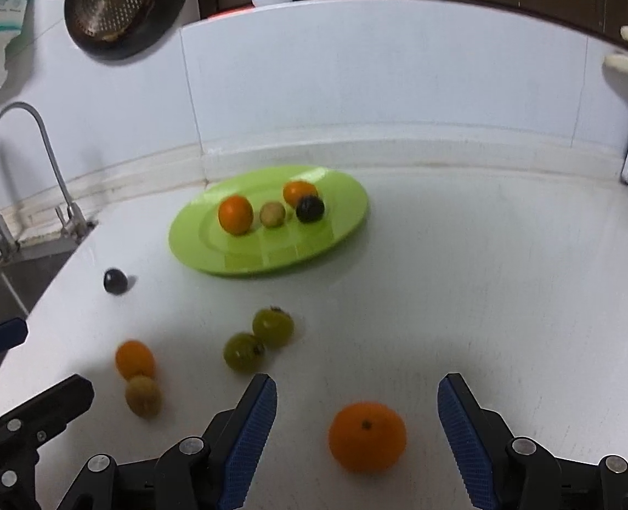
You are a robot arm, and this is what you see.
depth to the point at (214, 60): 400 millimetres
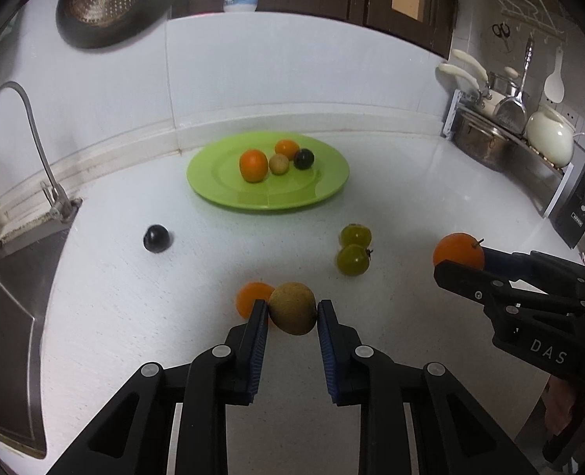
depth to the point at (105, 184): 307 millimetres
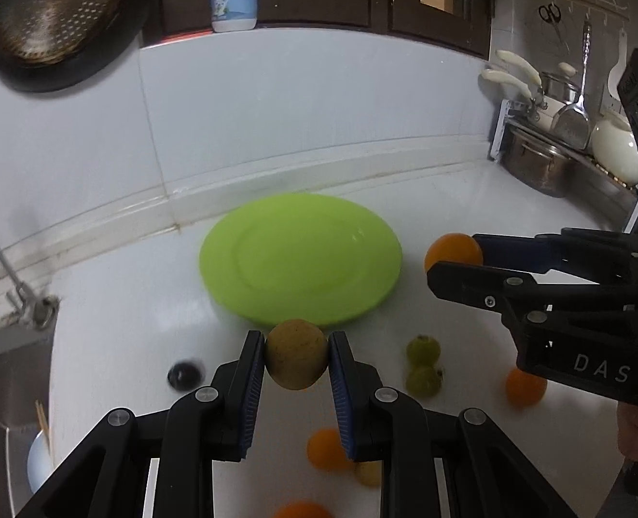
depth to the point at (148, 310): 266 millimetres
